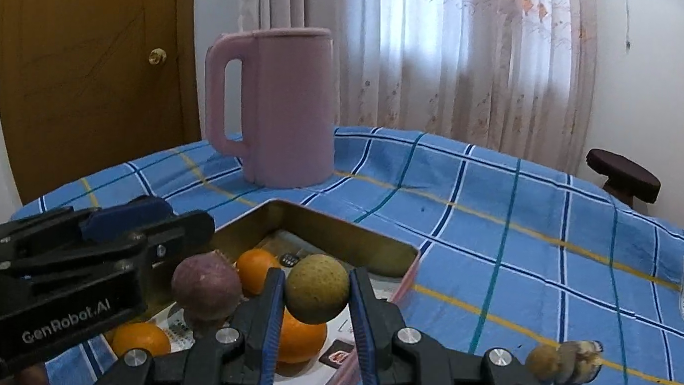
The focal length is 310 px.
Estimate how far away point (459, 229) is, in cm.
32.1
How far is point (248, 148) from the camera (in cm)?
41.5
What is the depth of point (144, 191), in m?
0.384
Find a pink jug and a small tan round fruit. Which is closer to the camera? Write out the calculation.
Pink jug: at (286, 148), depth ≈ 40.3 cm
Small tan round fruit: at (317, 285), depth ≈ 10.9 cm
Compare the depths: 10.9 < 40.3
Closer to the camera: small tan round fruit
